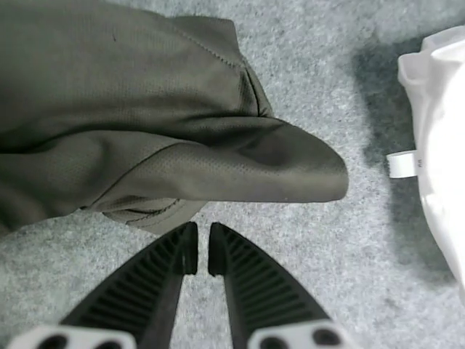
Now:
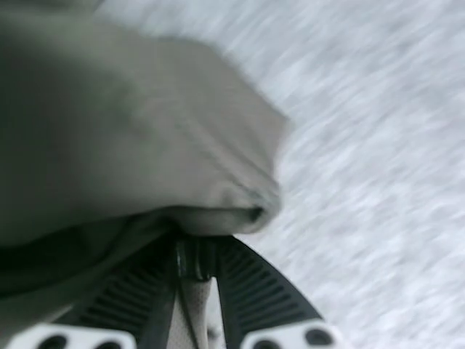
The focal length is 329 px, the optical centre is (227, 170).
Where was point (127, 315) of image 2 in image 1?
on the gripper
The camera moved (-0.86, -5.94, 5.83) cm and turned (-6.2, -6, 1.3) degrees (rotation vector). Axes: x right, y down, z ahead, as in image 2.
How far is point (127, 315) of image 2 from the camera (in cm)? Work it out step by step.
In image 1: it moves with the camera, so can't triangulate
Estimated depth ≈ 8.2 cm
